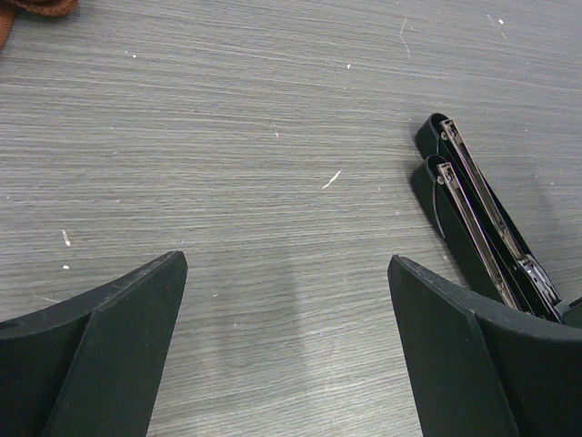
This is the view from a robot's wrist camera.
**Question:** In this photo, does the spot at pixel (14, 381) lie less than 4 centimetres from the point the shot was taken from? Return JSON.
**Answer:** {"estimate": false}

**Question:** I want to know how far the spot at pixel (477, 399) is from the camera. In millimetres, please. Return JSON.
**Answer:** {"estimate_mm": 79}

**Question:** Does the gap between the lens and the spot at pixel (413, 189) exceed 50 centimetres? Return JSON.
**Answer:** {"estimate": false}

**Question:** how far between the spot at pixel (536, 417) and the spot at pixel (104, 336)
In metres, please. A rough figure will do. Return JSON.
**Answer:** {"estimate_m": 0.09}

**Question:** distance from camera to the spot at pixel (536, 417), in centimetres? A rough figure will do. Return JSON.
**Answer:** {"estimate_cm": 6}

